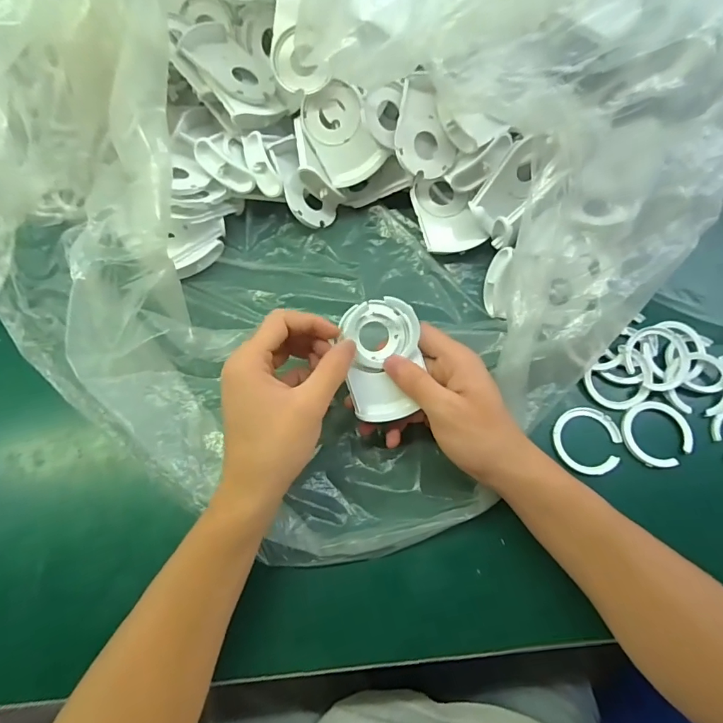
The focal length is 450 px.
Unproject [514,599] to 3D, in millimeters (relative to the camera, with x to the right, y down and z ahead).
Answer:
(106, 165, 314)

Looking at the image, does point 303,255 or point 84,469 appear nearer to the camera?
point 84,469

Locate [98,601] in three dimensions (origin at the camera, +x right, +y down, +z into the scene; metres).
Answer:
(-0.184, 0.168, 0.317)

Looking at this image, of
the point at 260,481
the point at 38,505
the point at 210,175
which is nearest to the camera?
the point at 260,481

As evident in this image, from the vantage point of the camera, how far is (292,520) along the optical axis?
1.067ft

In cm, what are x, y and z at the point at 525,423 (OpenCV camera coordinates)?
(12.8, 4.8, 35.3)

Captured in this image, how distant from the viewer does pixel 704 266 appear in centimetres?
40.2

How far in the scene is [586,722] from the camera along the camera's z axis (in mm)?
440

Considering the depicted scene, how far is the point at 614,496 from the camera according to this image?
1.114ft

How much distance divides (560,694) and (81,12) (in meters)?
0.731

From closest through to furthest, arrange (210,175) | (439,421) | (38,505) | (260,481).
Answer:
1. (260,481)
2. (439,421)
3. (38,505)
4. (210,175)

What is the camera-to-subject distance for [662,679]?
0.273m

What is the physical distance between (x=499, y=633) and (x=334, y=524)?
0.135 meters

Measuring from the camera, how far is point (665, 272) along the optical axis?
35.0cm

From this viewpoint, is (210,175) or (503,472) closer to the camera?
(503,472)

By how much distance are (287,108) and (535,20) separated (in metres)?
0.220

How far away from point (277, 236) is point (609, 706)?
60.1cm

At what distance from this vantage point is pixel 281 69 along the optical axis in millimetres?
380

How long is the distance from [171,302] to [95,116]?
185 mm

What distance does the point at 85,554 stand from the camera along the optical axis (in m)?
0.329

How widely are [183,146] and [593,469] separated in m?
0.445

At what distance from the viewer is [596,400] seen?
0.364 metres

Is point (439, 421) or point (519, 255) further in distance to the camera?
point (519, 255)
